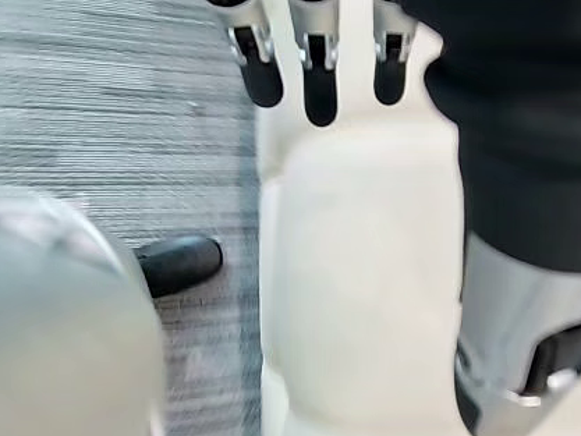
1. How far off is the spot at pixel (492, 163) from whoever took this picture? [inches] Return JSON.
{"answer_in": 2.2}
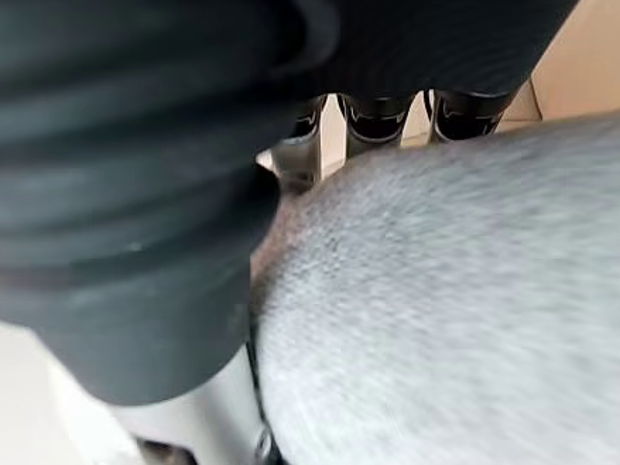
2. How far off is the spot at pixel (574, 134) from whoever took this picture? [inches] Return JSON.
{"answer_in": 2.7}
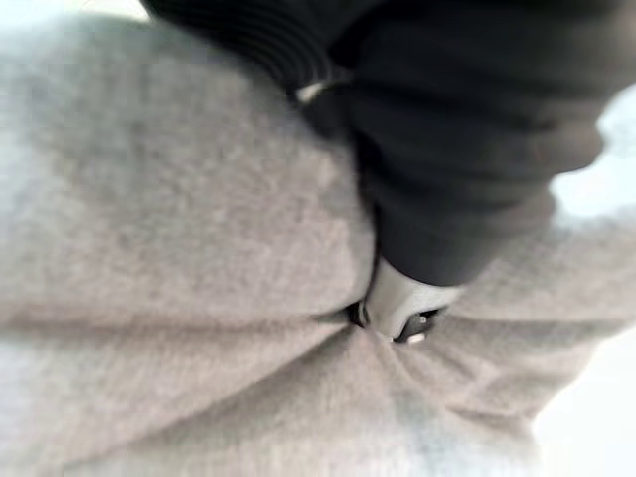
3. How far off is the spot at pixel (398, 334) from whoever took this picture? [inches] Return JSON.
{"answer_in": 3.5}
